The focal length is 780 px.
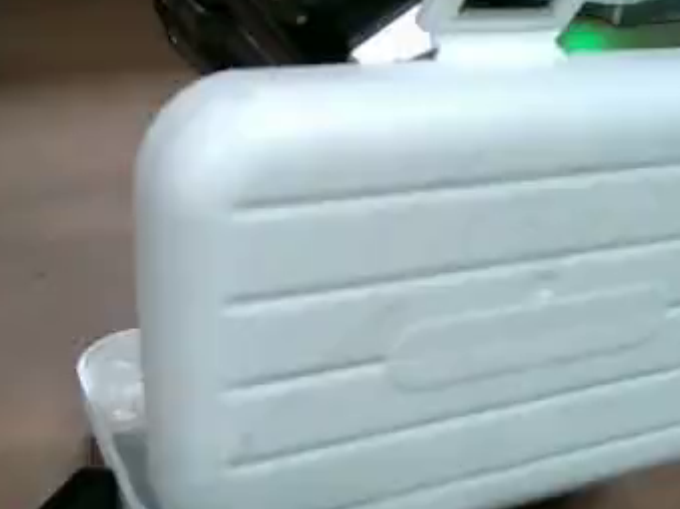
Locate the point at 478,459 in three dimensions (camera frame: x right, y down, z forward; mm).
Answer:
(20, 30, 119)

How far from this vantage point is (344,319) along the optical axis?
0.323 ft

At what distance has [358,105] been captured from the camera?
92 mm

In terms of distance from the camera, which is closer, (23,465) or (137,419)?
(137,419)

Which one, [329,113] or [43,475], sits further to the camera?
[43,475]

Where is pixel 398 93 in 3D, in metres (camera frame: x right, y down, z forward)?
(0.007, -0.019, 0.095)

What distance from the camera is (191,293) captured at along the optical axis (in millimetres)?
91

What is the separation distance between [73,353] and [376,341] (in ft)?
0.438

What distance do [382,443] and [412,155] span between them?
0.041 m

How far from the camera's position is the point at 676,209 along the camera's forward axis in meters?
0.117

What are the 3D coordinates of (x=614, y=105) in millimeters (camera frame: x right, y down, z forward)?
(35, -19, 106)

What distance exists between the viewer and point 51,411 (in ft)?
0.611

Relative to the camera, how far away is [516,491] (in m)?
0.125

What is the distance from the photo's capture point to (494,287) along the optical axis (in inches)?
4.20

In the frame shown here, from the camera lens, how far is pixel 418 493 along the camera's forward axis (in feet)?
0.383

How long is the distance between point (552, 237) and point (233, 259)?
44mm

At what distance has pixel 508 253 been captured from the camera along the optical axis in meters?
0.106

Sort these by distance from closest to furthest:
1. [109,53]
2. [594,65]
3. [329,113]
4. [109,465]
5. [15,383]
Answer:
[329,113]
[594,65]
[109,465]
[15,383]
[109,53]

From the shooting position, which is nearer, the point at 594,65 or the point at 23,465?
the point at 594,65

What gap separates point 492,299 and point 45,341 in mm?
149

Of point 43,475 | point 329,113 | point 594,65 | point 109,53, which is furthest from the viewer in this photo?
point 109,53

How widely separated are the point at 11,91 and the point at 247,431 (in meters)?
0.377
